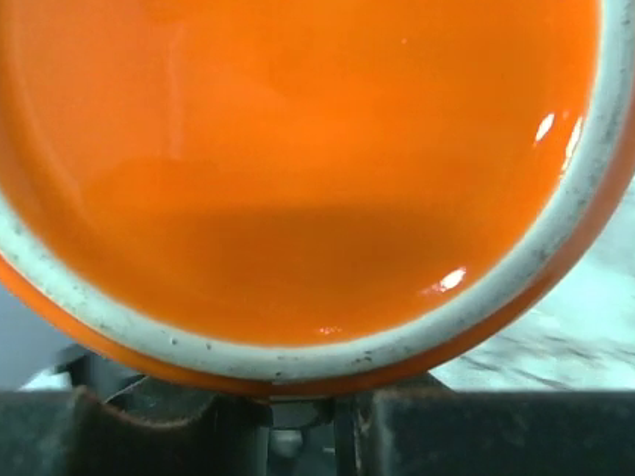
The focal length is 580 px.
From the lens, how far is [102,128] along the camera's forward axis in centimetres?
8.7

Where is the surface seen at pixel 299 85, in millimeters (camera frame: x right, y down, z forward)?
(-3, -23, 88)

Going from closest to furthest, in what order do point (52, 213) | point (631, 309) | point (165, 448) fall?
point (165, 448), point (52, 213), point (631, 309)

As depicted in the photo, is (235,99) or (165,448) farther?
(235,99)

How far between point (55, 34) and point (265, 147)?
34 mm

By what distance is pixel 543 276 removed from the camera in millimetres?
86

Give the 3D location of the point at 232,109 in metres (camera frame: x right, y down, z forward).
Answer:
(-0.013, -0.020, 0.088)

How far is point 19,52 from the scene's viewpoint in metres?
0.081

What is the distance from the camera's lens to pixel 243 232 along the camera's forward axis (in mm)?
90

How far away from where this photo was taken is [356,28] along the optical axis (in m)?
0.086

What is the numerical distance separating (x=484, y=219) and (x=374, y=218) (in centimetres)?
1.7

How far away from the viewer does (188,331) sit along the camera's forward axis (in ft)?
0.282

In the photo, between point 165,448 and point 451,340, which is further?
point 451,340

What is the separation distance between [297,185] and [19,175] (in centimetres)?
4.0

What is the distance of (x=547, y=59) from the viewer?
8.4 cm

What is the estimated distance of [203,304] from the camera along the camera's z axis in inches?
3.50

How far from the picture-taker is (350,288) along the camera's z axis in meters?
0.091

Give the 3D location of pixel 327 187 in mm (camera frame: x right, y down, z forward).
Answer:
(2, -8, 90)

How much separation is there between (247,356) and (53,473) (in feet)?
0.168

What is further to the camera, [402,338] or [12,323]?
[12,323]

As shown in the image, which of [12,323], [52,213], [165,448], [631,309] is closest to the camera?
[165,448]
